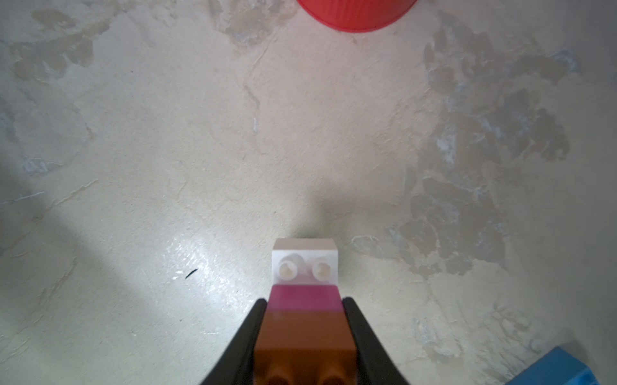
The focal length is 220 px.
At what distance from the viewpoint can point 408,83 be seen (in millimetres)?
157

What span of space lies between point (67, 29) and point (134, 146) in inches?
3.41

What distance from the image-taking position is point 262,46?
0.505 feet

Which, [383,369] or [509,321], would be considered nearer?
[383,369]

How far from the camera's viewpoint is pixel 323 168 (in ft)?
0.525

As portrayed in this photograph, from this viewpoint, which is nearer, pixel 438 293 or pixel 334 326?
pixel 334 326

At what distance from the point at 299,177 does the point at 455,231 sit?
4.88 inches

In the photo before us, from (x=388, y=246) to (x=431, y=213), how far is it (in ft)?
0.130

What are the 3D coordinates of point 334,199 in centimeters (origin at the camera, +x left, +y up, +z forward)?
(-2.2, -0.6, 16.1)

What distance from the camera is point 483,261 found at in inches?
6.51

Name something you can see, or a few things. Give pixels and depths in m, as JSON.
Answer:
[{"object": "brown brick", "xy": [304, 336], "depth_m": 0.068}]

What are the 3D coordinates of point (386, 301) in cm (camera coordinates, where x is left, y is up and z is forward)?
(-6.3, -7.9, 16.7)

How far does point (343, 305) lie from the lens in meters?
0.089

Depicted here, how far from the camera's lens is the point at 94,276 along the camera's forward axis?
0.534 ft

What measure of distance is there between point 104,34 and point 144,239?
13.8 cm

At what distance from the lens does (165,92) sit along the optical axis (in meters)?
0.155

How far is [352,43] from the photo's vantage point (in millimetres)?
155
